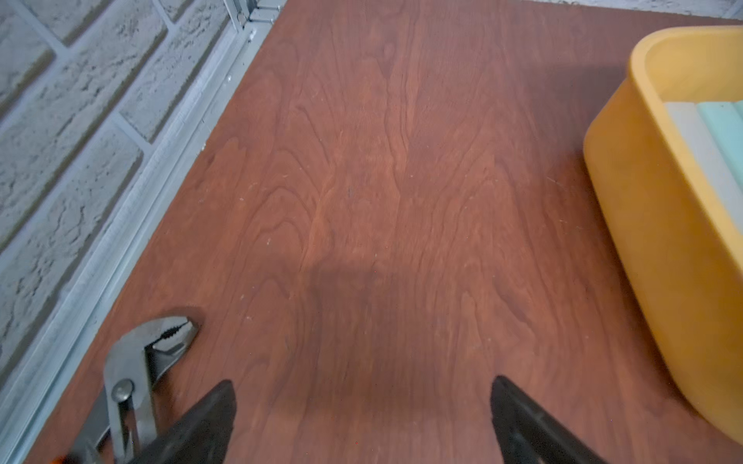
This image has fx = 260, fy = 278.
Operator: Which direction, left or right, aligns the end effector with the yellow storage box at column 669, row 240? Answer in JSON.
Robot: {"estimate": "right"}
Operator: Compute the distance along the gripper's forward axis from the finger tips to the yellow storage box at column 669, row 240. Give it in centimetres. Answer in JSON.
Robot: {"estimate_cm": 6.4}
